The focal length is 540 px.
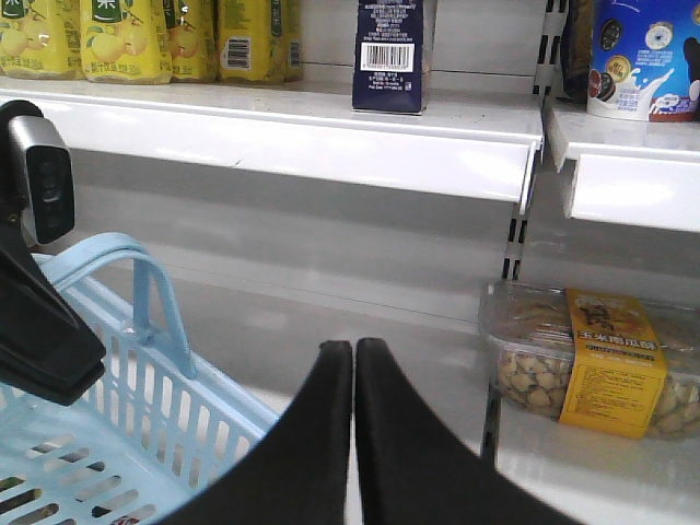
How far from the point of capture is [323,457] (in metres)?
0.073

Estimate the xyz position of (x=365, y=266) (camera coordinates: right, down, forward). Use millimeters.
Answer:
(18, 29, 709)

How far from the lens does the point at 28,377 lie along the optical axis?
20.9 centimetres

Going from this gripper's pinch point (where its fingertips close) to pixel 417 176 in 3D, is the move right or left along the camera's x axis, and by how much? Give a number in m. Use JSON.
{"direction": "right", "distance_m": 0.034}

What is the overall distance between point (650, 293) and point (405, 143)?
45.5 cm

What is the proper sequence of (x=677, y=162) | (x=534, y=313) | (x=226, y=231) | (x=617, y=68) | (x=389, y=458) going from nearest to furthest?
(x=389, y=458) < (x=677, y=162) < (x=617, y=68) < (x=534, y=313) < (x=226, y=231)

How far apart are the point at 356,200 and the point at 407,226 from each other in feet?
0.240

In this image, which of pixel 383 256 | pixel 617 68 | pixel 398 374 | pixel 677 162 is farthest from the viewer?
pixel 383 256

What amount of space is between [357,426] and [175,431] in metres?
0.316

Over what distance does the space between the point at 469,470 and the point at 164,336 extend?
0.999ft

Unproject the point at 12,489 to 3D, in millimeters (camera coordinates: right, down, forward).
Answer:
(-238, 172, 379)

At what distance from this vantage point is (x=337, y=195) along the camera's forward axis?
0.691m

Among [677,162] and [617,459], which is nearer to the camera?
[677,162]

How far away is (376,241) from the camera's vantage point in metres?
0.693

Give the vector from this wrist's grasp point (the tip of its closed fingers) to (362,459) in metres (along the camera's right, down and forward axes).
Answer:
(0.002, 0.007, -0.027)

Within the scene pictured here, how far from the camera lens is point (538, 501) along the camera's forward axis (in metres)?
0.063

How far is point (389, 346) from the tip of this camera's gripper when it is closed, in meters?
0.547

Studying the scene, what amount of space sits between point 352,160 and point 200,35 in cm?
29.1

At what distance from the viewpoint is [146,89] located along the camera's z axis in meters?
0.410

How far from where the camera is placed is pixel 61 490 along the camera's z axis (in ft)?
1.263

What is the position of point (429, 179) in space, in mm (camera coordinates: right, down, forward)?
(40, -33, 277)

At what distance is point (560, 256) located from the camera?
0.623 meters

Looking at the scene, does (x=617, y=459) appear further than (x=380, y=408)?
Yes

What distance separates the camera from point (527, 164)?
0.264 metres

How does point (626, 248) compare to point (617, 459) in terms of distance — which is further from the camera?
point (626, 248)

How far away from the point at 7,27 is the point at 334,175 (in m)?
0.337

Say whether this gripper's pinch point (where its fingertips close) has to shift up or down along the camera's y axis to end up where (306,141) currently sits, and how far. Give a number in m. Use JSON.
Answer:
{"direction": "up", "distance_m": 0.086}
